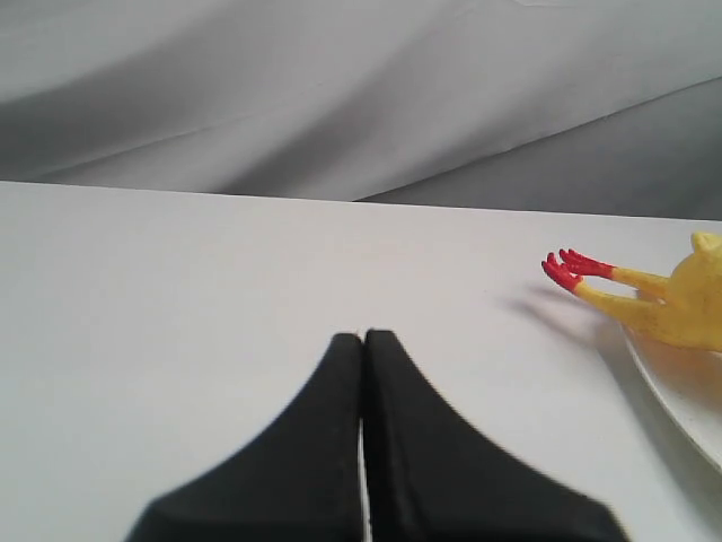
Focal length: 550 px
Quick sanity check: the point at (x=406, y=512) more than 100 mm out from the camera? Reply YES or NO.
NO

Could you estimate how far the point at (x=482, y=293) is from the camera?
51.5 cm

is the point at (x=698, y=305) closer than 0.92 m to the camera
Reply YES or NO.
YES

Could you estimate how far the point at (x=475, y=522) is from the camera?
5.1 cm

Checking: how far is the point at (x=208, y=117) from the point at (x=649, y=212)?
71.1 cm

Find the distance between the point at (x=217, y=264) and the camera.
54.5 cm

